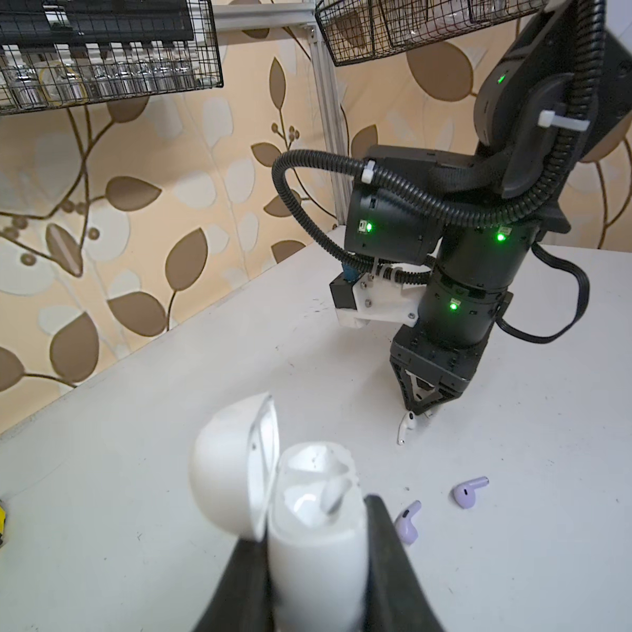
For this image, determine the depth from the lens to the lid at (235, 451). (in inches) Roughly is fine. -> 3 inches
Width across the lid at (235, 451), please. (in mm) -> 19 millimetres
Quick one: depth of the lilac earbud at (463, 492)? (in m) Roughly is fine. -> 0.28 metres
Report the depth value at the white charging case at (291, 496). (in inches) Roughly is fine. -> 3 inches
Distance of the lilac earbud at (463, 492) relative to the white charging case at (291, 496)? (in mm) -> 256 millimetres
